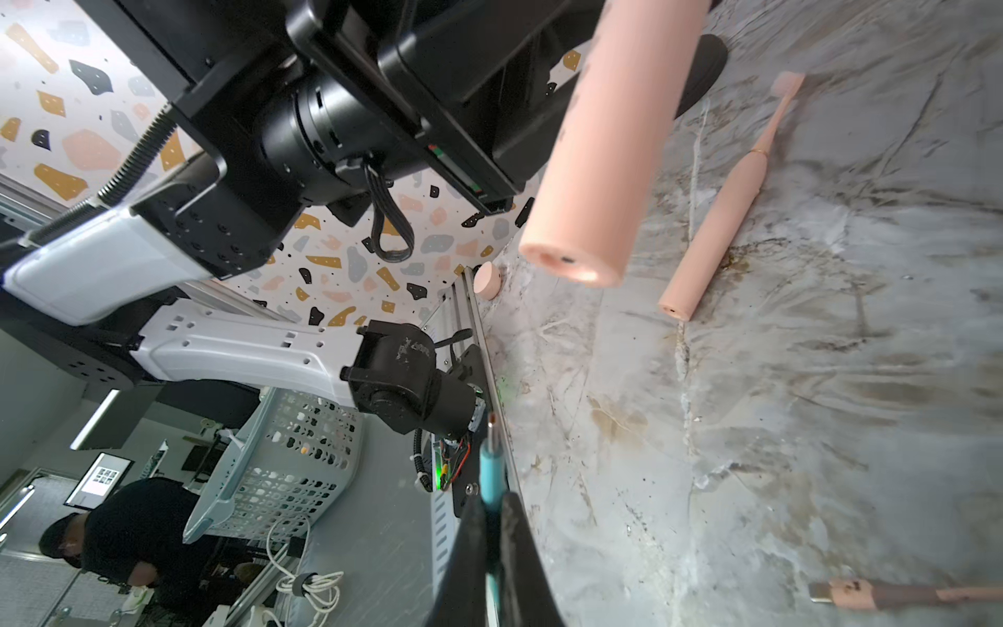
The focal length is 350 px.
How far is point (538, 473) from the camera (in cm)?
30.8
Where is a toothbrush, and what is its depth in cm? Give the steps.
Pixel: (708, 246)
Opposite edges: (671, 316), (799, 73)
Apparent size = √((799 − 671)² + (316 − 73)²) = 275 px
Actual size ≈ 20.6 cm
Distance from the camera = focal length × actual size / apparent size = 350 × 20.6 / 275 = 26.2 cm
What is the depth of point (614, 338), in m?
0.314
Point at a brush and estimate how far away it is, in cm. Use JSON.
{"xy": [848, 593], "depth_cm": 15.0}
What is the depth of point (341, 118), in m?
0.140
